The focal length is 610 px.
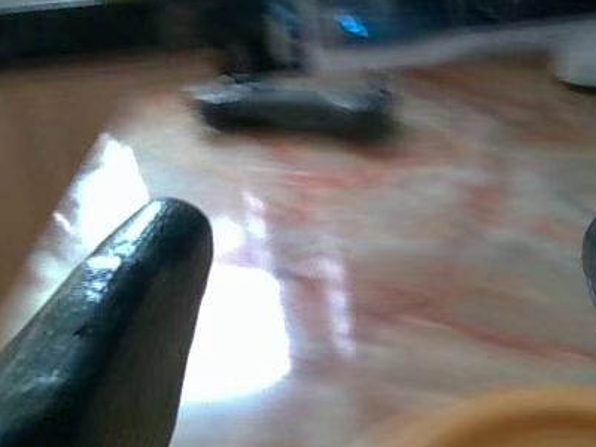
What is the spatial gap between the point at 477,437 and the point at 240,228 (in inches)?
7.62

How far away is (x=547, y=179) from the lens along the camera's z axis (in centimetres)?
36.3

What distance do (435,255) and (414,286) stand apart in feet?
0.095

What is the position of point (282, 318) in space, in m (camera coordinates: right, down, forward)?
(-0.006, 0.041, 0.266)

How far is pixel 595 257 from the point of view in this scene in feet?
0.308

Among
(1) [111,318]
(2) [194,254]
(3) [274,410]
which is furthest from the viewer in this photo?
(3) [274,410]

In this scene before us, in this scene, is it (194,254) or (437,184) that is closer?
(194,254)

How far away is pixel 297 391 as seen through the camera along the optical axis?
0.744 feet

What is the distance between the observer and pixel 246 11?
0.736 metres

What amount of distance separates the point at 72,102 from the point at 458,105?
60.1cm

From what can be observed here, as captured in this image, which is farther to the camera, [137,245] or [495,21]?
[495,21]

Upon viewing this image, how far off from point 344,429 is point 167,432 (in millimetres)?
131

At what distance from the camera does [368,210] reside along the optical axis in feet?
1.130

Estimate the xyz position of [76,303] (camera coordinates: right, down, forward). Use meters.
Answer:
(-0.025, 0.009, 0.072)

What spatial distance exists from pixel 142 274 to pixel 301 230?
0.830 feet

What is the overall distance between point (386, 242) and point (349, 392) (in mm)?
108

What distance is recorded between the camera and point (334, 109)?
44.2cm

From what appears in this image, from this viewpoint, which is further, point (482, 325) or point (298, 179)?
point (298, 179)

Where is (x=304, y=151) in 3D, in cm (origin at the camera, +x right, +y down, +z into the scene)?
(0.5, -5.1, 43.2)

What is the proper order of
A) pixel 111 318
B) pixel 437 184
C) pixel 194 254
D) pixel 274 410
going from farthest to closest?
1. pixel 437 184
2. pixel 274 410
3. pixel 194 254
4. pixel 111 318

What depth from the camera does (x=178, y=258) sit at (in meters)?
0.089

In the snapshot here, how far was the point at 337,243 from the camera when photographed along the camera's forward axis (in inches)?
12.42

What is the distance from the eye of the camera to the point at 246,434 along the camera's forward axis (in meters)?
0.211
